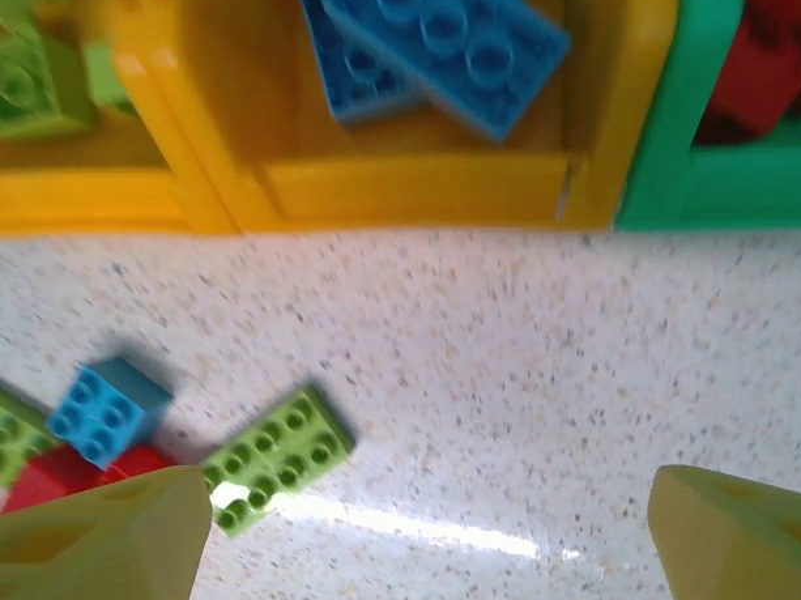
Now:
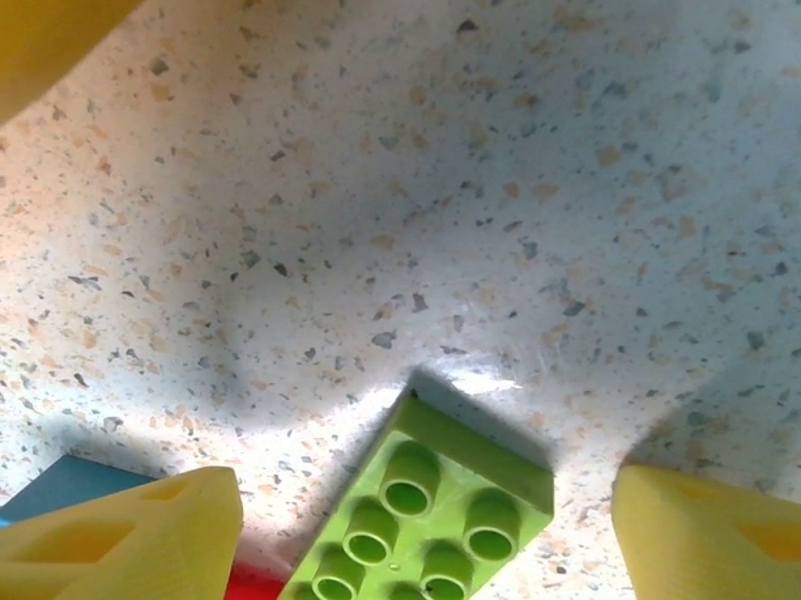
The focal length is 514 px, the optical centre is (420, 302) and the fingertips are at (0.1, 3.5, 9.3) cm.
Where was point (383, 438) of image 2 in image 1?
[293, 396]
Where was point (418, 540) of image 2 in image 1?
[286, 453]
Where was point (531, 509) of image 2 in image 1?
[345, 450]
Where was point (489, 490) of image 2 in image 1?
[327, 434]
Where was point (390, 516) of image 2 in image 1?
[279, 432]
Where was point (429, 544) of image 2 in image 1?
[289, 457]
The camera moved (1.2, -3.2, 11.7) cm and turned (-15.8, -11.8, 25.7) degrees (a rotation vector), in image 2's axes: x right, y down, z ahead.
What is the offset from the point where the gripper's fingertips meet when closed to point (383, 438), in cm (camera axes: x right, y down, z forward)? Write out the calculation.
Match in image 1: (293, 396)
Lens distortion: small
Without the rotation = (293, 396) rotated by (15.8, 11.8, -25.7) degrees = (420, 277)
Shift in y = 277 − 438 = -161 px
Pixels from centre = 277 − 302 = -25 px
Depth = (focal length × move down − pixels from centre × move ahead) / shift = (514 × (-3.2) − (-25) × 11.7) / (-161) = (-1644.8 − (-292.5)) / (-161) = -1352.3 / (-161) = 8.4 cm
Right of the camera = (x − centre x) × depth / focal length = (383 − 420) × 8.4 / 514 = -0.6 cm
Down from the camera = (y − centre y) × depth / focal length = (438 − 302) × 8.4 / 514 = 2.2 cm
Offset = (right, down, depth) − fingertips = (-0.6, 2.2, 8.4) − (0.1, 3.5, 9.3) = (-0.7, -1.3, -0.9) cm
Between the fingers? maybe
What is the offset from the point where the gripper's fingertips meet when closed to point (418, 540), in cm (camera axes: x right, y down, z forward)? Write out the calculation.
Match in image 1: (286, 453)
Lens distortion: small
Without the rotation = (286, 453) rotated by (15.8, 11.8, -25.7) degrees = (438, 327)
Shift in y = 327 − 540 = -213 px
Pixels from centre = 327 − 302 = 25 px
Depth = (focal length × move down − pixels from centre × move ahead) / shift = (514 × (-3.2) − 25 × 11.7) / (-213) = (-1644.8 − 292.5) / (-213) = -1937.3 / (-213) = 9.1 cm
Right of the camera = (x − centre x) × depth / focal length = (418 − 420) × 9.1 / 514 = 0.0 cm
Down from the camera = (y − centre y) × depth / focal length = (540 − 302) × 9.1 / 514 = 4.2 cm
Offset = (right, down, depth) − fingertips = (0.0, 4.2, 9.1) − (0.1, 3.5, 9.3) = (-0.1, 0.7, -0.2) cm
Between the fingers? yes
